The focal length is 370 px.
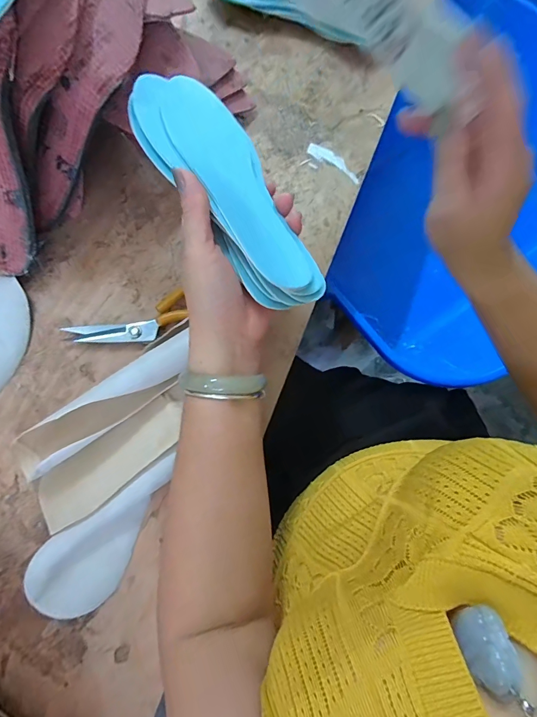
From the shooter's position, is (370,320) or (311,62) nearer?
(311,62)

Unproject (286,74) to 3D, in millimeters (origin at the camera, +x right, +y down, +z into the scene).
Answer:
(22, -349, 458)

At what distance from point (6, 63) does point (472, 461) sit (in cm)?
43.6

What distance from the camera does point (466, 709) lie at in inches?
6.13

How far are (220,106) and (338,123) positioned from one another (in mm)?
173

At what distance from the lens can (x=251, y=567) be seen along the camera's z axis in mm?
278

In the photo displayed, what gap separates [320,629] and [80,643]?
23.4 centimetres

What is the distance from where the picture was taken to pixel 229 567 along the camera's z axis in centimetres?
26.6

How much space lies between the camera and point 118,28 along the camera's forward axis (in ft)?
1.054

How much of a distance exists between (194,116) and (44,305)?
0.236m

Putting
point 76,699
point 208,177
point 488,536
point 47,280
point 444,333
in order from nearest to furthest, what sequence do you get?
1. point 488,536
2. point 208,177
3. point 76,699
4. point 47,280
5. point 444,333

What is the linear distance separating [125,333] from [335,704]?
0.324 metres

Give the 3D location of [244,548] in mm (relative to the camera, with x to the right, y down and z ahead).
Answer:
(-18, 140, 276)

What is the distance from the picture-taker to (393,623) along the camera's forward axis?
194 mm

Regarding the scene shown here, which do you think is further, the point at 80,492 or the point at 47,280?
the point at 47,280

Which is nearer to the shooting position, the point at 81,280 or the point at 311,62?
the point at 81,280

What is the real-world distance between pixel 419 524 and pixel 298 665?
0.106 metres

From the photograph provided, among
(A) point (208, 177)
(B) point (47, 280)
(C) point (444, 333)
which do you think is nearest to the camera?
(A) point (208, 177)

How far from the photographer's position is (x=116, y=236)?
0.408 meters

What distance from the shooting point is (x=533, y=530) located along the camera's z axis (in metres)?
0.192

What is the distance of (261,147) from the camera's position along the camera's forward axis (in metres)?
0.436

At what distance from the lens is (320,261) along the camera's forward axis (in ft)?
1.325

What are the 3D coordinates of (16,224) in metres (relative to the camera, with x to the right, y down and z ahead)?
(-0.237, -0.125, 0.351)
